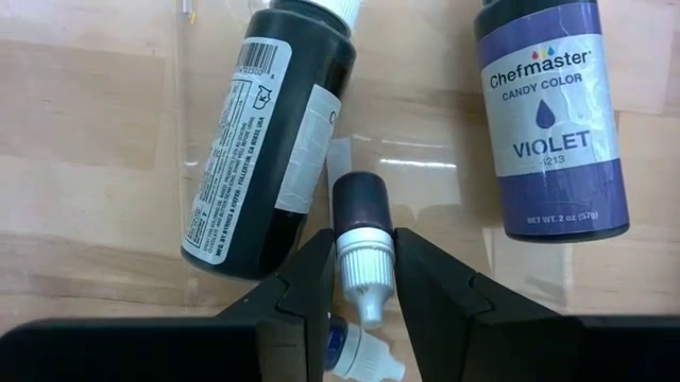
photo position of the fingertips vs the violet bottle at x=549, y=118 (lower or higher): lower
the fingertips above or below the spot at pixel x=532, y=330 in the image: above
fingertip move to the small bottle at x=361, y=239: 0.004 m left / 0.009 m up / 0.011 m back
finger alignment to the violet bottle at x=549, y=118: 0.053 m right / 0.039 m up
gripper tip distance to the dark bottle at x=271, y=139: 0.046 m
